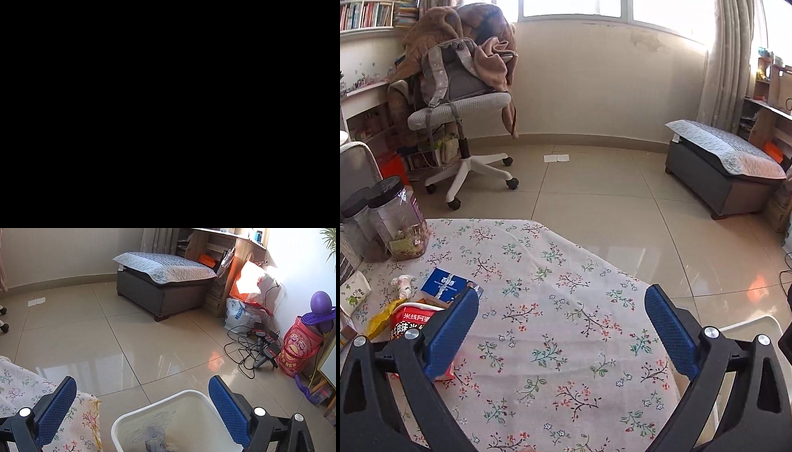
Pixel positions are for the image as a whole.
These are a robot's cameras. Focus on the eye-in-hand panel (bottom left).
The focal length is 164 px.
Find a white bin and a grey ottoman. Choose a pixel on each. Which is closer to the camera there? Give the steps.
White bin: at (186, 398), depth ≈ 34.3 cm
Grey ottoman: at (152, 296), depth ≈ 104.2 cm
Comparison: 34.3 < 104.2
Closer to the camera: white bin
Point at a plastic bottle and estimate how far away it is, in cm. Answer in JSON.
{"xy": [156, 443], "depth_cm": 37.8}
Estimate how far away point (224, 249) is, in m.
1.306
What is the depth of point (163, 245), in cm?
143.5
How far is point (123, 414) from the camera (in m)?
0.541
